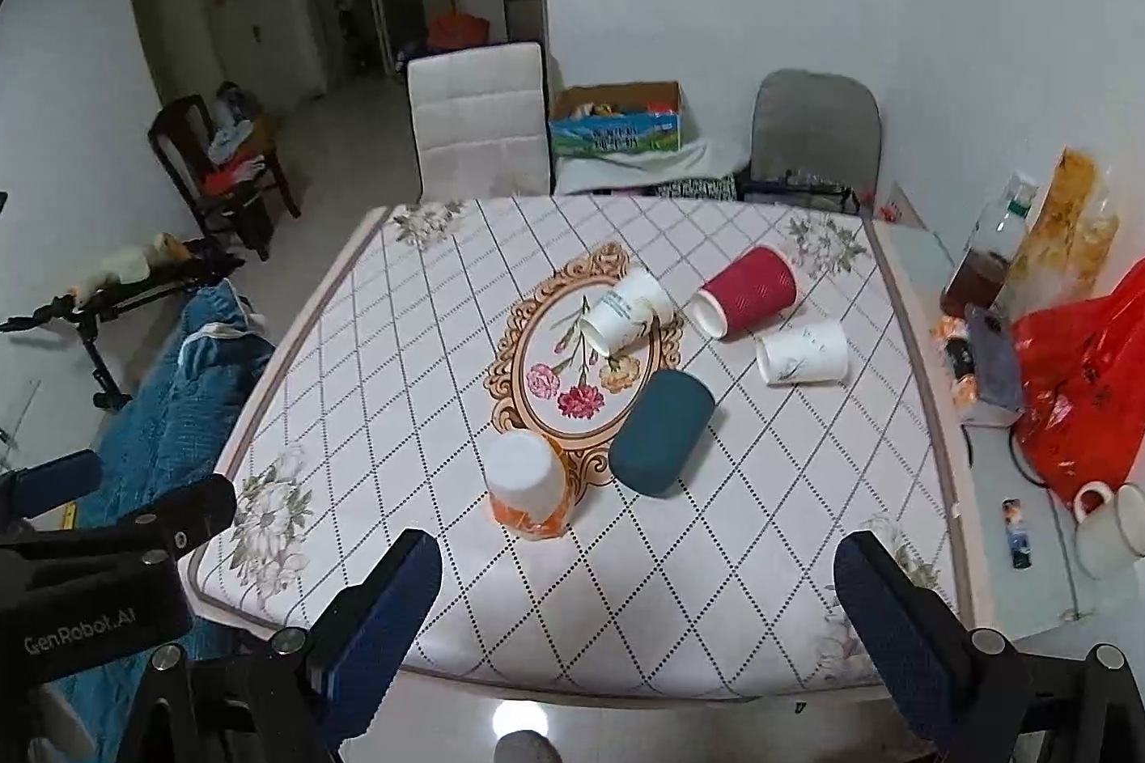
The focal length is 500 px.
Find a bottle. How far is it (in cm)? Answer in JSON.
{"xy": [1001, 230], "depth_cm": 52.3}
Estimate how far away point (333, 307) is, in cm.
63.3
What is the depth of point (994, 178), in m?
0.724
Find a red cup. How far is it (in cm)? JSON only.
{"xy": [758, 284], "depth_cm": 57.4}
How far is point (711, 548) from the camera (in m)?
0.443
